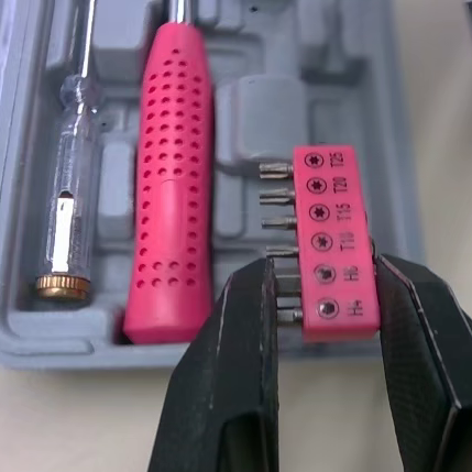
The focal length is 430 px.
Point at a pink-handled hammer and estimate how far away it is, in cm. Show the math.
Location: (175, 186)
Edge pixels: (136, 170), (212, 175)
Span in pixels = sqrt((212 - 136)**2 + (175 - 170)**2) = 76 px
Real span ~ 2.1 cm
Distance from the camera = focal length * real span / span in pixels = 430 * 2.1 / 76 = 11.9 cm
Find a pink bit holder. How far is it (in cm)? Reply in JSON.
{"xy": [329, 238], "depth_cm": 9.7}
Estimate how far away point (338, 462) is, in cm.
12.0
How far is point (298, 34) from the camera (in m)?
0.148
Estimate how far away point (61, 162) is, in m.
0.121
